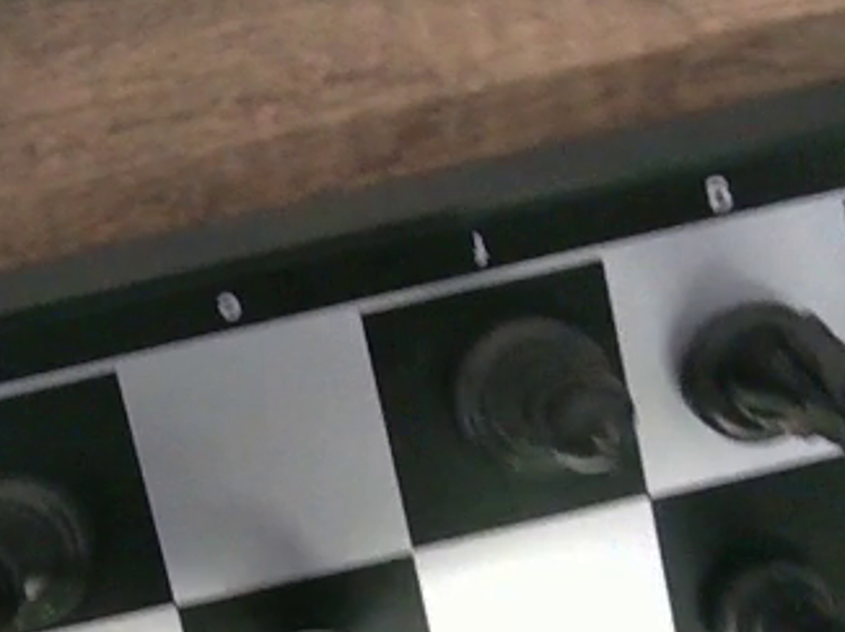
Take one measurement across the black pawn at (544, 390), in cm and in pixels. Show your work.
True span ≈ 1.9 cm
Edge pixels: (541, 471), (548, 318)
Span in pixels = √((548 - 541)² + (471 - 318)²) = 153 px
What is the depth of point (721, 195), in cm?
12.8
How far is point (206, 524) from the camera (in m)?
0.132
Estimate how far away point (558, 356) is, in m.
0.117
